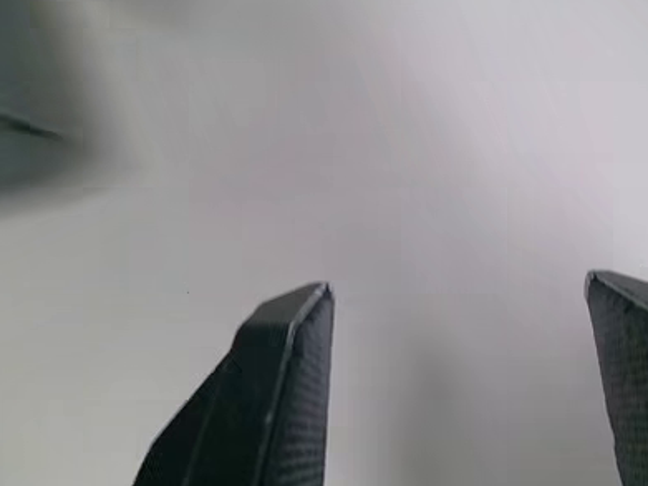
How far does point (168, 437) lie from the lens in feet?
0.217

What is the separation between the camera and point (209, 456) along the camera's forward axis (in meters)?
0.063

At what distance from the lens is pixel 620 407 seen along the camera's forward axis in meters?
0.082

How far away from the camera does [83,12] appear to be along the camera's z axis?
0.230 metres

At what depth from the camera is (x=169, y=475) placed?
0.063m

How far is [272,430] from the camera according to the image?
65mm

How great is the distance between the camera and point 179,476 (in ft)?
0.204
